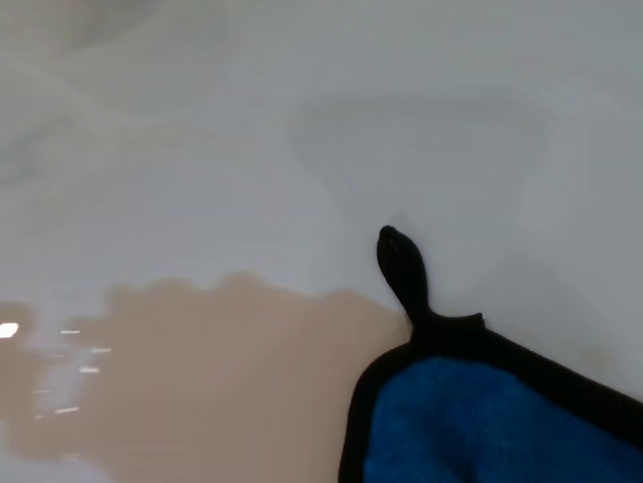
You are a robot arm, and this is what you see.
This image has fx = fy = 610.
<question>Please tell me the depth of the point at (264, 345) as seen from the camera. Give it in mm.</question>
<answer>approx. 260 millimeters</answer>
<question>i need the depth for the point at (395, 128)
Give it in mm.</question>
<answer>approx. 296 millimeters</answer>
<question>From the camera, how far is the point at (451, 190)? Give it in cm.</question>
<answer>approx. 28.1 centimeters</answer>
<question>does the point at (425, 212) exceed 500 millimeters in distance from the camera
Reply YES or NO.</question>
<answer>NO</answer>
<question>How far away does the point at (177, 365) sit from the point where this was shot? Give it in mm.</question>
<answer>approx. 258 millimeters</answer>
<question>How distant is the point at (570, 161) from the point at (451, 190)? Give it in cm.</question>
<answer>approx. 5.6 centimeters</answer>
